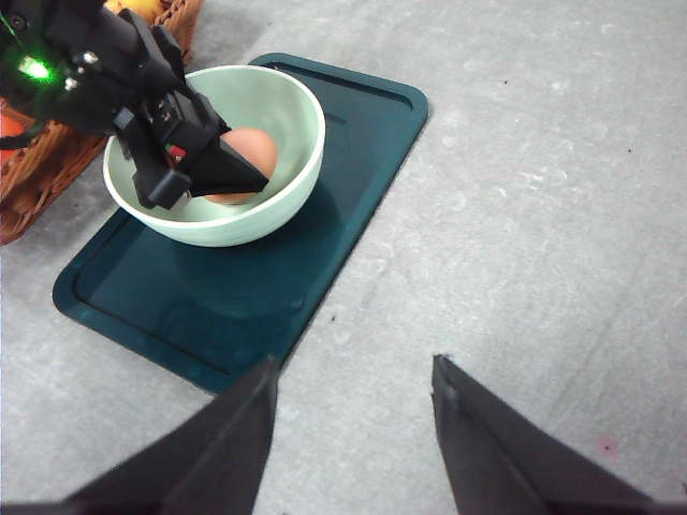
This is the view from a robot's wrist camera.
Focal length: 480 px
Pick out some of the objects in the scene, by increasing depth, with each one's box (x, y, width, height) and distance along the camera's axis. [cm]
- dark green tray: [54, 54, 374, 339], 29.7 cm
- light green bowl: [104, 65, 221, 182], 33.0 cm
- brown wicker basket: [0, 0, 204, 246], 33.0 cm

